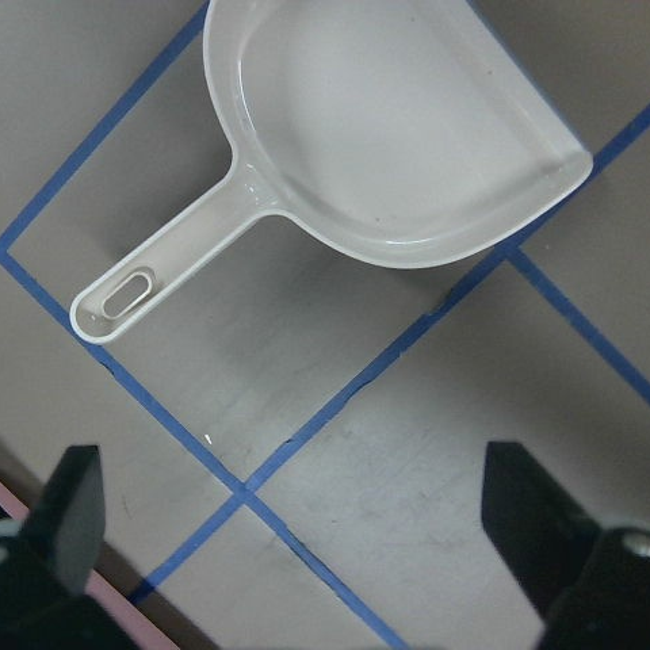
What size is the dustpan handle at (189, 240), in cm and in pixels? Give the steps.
Real span: about 15.5 cm
Endpoints: (76, 332), (262, 183)
Apparent span = sqrt((262 - 76)^2 + (332 - 183)^2) = 238 px
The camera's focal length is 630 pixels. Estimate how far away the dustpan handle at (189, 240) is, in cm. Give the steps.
Depth = focal length * real span / apparent span = 630 * 15.5 / 238 = 41.0 cm
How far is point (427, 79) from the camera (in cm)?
37.7
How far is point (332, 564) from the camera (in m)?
0.42
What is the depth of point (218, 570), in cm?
42.8
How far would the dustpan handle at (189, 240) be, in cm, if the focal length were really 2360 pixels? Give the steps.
Depth = focal length * real span / apparent span = 2360 * 15.5 / 238 = 153.7 cm
